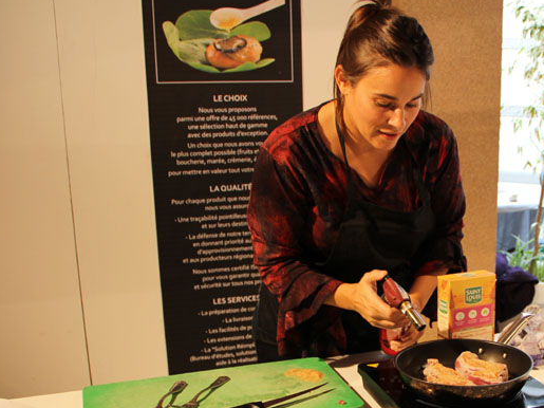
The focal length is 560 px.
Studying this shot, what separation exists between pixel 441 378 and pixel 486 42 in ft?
6.70

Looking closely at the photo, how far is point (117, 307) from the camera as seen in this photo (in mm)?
2433

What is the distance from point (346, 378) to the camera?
1366 millimetres

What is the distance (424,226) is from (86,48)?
1.54 meters

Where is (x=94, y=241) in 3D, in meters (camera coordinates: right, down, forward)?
(-0.75, 0.16, 2.39)

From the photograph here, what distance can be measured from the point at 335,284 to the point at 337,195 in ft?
0.84

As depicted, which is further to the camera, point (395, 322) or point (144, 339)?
point (144, 339)

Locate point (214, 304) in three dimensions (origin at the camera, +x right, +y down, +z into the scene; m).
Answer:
(-0.25, 0.45, 2.50)

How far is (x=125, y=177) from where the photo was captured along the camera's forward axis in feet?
7.85

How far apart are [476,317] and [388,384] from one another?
28 centimetres

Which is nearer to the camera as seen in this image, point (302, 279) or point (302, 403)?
point (302, 403)

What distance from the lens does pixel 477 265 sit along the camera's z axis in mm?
2821

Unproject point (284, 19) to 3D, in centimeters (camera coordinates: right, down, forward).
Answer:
(6, -80, 245)

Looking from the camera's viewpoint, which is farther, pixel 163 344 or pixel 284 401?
pixel 163 344

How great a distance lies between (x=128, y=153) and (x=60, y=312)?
2.39 ft

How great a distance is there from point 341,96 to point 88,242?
1.38 metres

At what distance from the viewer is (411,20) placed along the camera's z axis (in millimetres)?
1388

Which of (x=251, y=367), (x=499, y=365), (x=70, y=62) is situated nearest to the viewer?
(x=499, y=365)

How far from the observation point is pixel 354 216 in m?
1.52

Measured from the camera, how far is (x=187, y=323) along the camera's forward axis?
98.3 inches

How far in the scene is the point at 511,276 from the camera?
3.21 meters

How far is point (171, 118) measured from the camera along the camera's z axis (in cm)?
240

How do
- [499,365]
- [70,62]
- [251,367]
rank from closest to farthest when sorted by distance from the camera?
[499,365] → [251,367] → [70,62]
